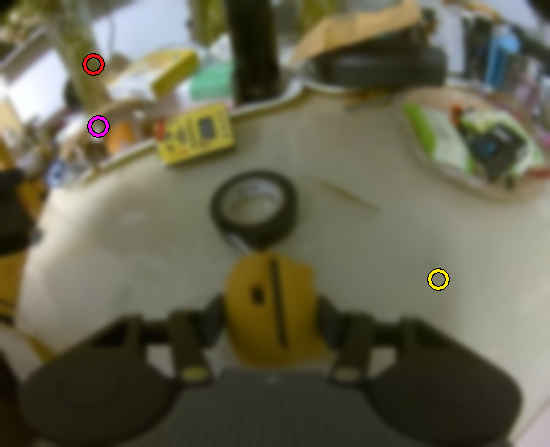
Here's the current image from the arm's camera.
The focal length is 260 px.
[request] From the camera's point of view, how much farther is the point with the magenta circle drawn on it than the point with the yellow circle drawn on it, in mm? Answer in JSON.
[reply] {"answer_mm": 89}
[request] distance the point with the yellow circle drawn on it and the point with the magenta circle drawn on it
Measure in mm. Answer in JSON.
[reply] {"answer_mm": 403}
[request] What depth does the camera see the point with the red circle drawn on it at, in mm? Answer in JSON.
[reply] {"answer_mm": 308}
